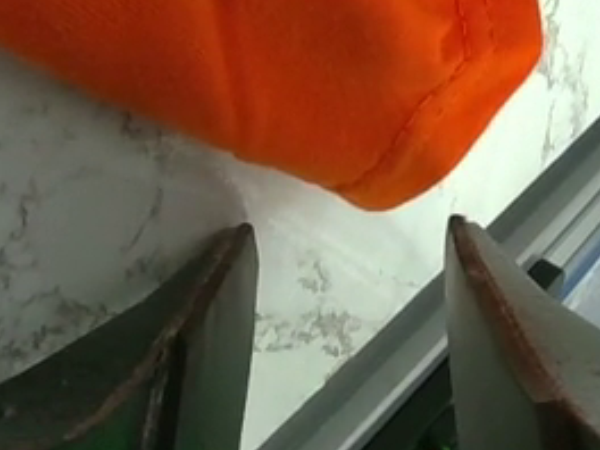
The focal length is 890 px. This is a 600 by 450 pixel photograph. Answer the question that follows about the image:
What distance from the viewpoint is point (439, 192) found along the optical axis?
0.710ft

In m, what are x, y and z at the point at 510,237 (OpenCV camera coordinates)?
(0.068, 0.004, 0.284)

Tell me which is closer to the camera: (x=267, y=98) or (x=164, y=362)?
(x=164, y=362)

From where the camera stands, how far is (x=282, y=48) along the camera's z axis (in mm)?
118

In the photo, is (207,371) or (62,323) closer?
(207,371)

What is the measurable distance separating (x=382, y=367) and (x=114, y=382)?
17.0cm

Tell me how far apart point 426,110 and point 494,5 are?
0.022 m

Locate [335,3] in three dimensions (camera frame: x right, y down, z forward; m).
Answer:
(0.005, -0.030, 0.117)

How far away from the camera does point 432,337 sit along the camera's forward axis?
269mm

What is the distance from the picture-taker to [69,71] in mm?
100

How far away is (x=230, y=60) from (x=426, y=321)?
0.165m

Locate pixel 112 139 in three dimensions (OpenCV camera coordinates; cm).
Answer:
(-2.4, -1.1, 11.6)

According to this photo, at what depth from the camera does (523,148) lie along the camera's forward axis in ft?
0.833

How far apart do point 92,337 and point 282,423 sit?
0.117 meters

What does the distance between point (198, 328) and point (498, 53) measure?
0.072 m

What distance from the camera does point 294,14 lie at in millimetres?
116

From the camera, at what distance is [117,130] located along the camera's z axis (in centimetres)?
11.6

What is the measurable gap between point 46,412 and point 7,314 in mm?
43

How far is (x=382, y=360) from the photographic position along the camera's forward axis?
0.250 meters

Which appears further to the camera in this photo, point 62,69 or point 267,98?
point 267,98

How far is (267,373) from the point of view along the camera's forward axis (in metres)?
0.188
